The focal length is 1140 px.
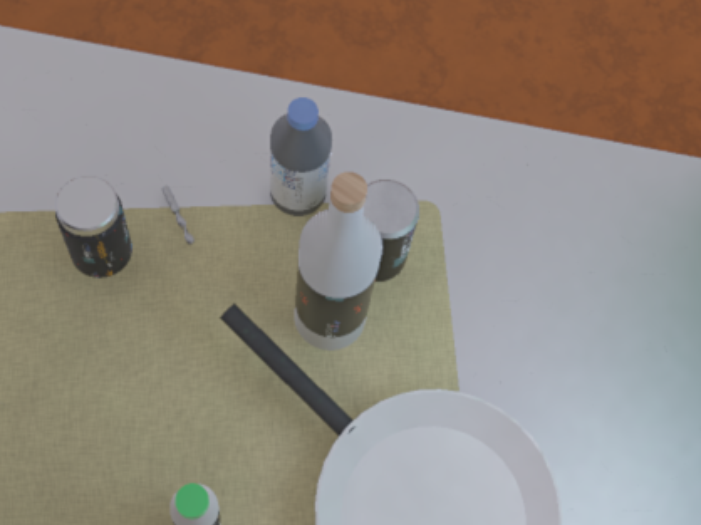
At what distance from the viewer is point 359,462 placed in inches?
45.27

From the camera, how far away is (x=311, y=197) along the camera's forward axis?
48.08 inches

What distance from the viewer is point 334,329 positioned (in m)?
1.141

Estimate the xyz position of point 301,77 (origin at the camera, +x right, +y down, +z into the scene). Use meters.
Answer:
(-0.096, -0.358, 2.208)

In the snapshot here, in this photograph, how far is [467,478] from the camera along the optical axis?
115.1 centimetres

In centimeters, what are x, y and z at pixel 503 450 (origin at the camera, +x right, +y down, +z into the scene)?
(15.6, 19.1, 115.5)

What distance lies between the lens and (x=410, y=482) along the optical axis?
1.145 metres

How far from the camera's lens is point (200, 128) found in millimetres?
1297

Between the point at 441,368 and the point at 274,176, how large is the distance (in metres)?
0.269

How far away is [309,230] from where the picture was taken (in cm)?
102.7

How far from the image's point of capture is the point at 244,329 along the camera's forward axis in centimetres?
112.8

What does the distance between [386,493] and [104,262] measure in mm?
371

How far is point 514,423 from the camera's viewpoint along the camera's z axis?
3.727 ft

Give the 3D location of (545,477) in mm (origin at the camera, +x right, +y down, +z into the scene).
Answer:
(193, 212, 1122)

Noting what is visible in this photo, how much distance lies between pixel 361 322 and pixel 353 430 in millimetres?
112
